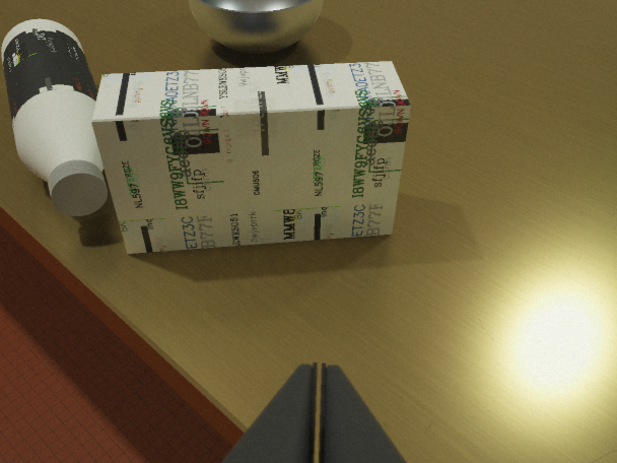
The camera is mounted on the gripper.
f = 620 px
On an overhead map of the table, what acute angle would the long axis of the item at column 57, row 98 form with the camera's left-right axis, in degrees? 67 degrees
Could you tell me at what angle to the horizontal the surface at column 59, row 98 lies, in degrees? 8 degrees
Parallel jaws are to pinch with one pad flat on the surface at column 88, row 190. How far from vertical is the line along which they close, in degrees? 90 degrees
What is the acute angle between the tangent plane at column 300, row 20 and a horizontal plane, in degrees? 81 degrees
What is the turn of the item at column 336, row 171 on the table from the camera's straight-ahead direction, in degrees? 82 degrees
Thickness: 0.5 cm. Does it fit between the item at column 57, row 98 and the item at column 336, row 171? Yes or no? yes
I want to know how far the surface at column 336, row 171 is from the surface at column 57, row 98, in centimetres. 17.3 cm
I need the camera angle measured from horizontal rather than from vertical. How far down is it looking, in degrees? 44 degrees
